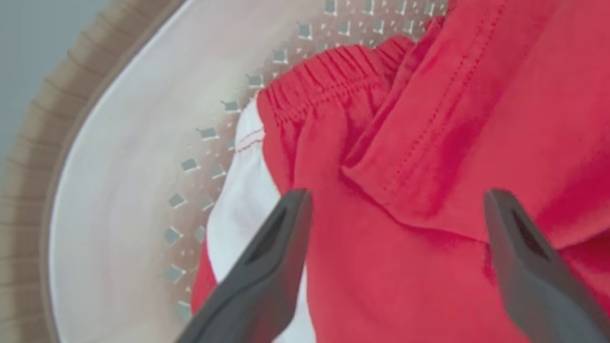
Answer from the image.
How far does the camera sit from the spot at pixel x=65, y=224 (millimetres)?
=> 156 mm.
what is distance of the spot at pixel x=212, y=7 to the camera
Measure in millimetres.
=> 151 mm.
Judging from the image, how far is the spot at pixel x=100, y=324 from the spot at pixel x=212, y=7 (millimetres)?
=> 107 mm.
